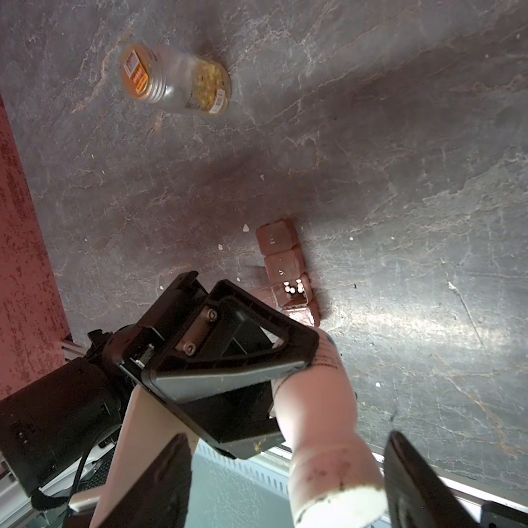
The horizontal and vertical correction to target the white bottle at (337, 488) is 0.017 meters right and 0.008 meters down.
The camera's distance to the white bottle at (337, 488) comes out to 0.094 meters.
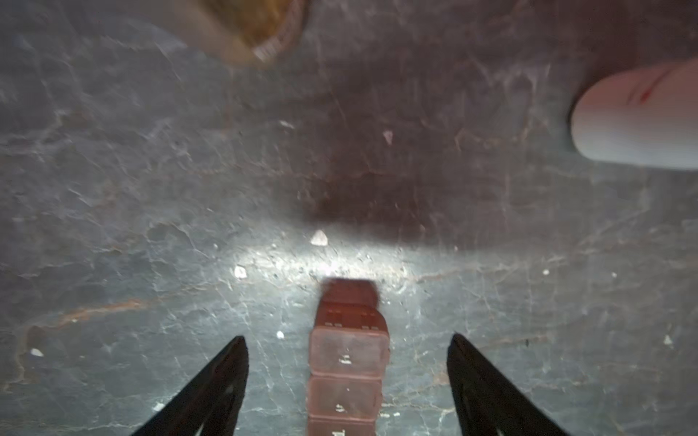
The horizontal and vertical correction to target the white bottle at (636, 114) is 0.106 meters right and 0.077 meters up.
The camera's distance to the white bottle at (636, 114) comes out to 0.088 meters.
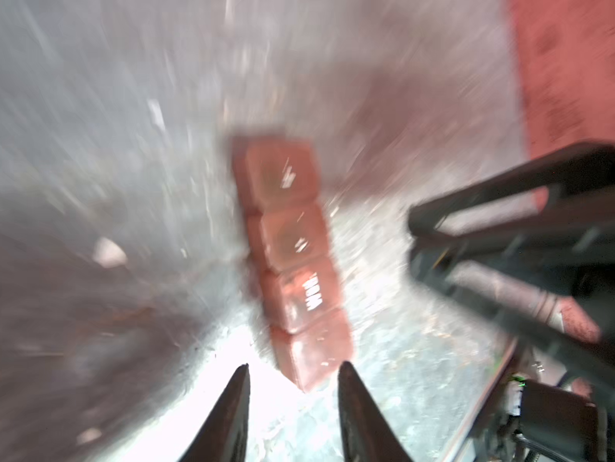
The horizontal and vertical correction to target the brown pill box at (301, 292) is 0.005 meters right and 0.005 meters up.
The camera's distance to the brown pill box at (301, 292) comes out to 0.128 meters.
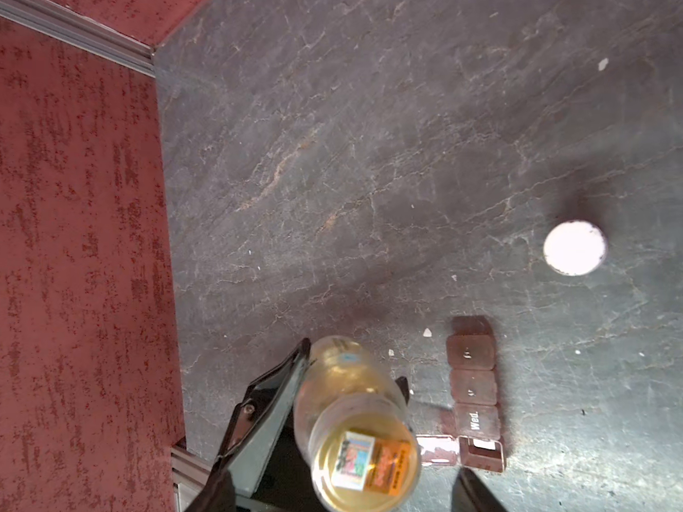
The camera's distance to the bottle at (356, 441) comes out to 0.118 meters.
